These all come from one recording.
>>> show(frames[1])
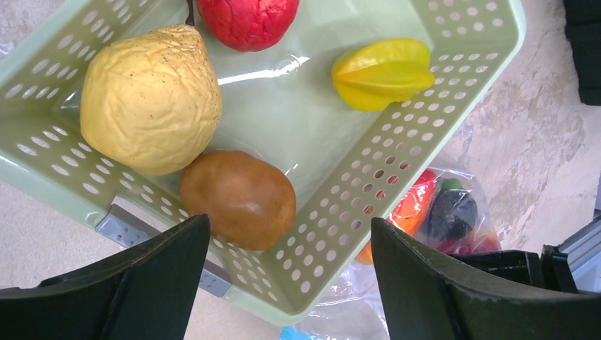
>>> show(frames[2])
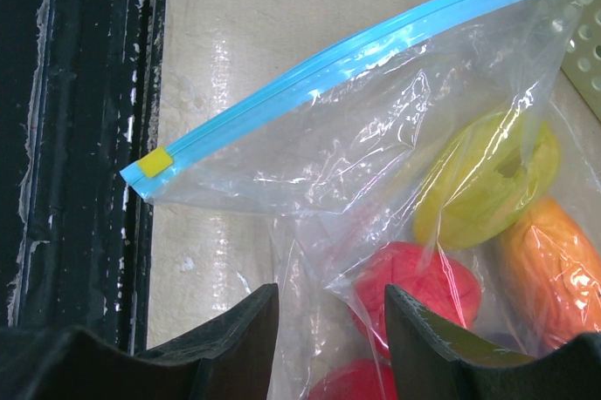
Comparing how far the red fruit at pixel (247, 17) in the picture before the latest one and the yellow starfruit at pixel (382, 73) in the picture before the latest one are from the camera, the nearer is the red fruit.
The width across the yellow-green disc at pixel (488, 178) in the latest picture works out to 75 mm.
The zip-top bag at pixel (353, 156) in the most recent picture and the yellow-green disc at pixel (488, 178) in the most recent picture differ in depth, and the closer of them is the yellow-green disc.
